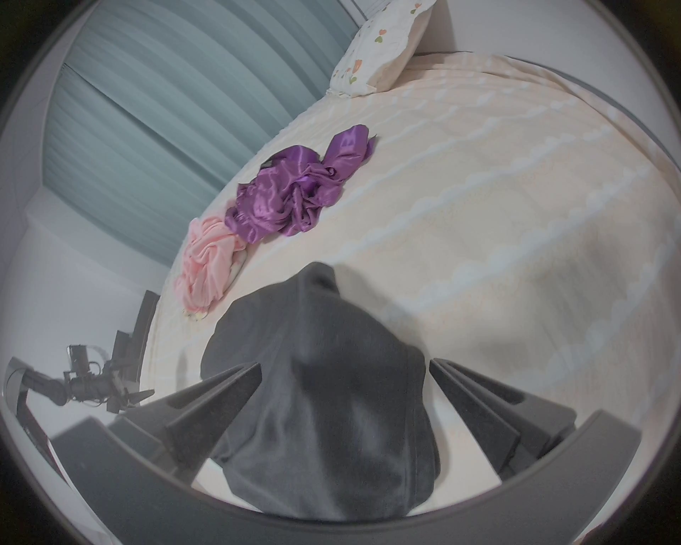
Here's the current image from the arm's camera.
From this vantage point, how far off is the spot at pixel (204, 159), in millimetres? 1140mm
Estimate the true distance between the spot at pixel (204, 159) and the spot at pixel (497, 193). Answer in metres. 1.820m
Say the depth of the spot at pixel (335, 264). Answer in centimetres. 18.9cm
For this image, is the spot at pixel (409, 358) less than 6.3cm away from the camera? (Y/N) N
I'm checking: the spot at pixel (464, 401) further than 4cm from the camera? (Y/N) Y
